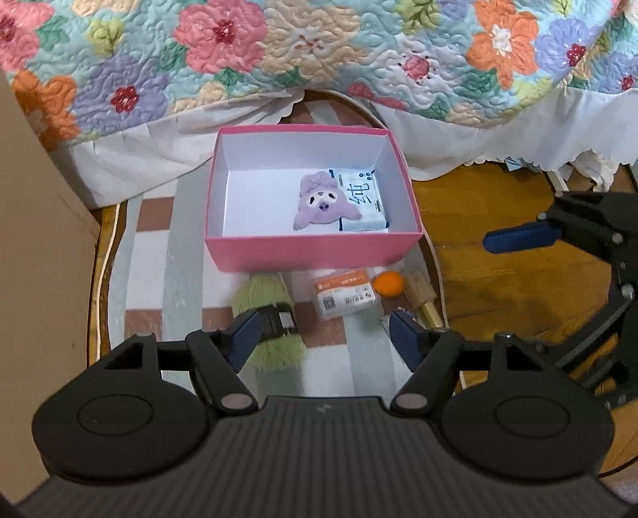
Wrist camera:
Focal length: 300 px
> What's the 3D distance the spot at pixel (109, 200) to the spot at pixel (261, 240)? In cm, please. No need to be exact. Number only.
33
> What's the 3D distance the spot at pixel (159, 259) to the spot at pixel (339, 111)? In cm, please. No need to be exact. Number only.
40
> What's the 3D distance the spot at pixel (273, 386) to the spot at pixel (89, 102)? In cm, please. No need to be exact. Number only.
49
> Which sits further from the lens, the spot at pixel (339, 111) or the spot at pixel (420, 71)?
spot at pixel (339, 111)
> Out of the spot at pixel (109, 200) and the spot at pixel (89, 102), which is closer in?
spot at pixel (89, 102)
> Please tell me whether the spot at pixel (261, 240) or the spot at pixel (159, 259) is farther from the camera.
spot at pixel (159, 259)
